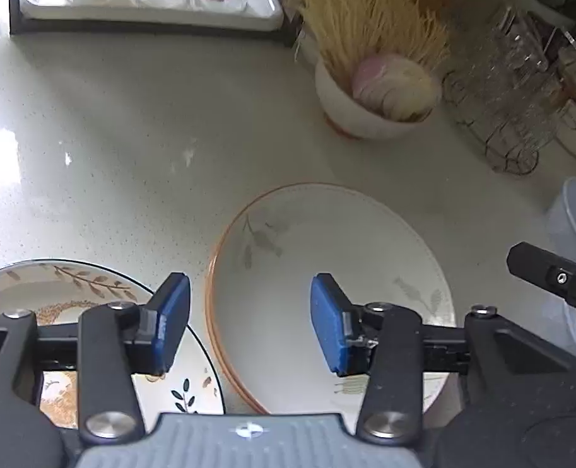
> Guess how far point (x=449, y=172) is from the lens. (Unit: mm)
Close to 484mm.
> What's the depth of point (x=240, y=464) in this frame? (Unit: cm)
Close to 5.6cm.
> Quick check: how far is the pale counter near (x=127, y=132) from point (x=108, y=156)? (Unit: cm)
~2.8cm
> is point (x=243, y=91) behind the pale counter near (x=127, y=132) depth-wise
Yes
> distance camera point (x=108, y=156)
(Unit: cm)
Maybe 33.8cm.
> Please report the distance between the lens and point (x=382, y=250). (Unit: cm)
Roughly 36.1cm.
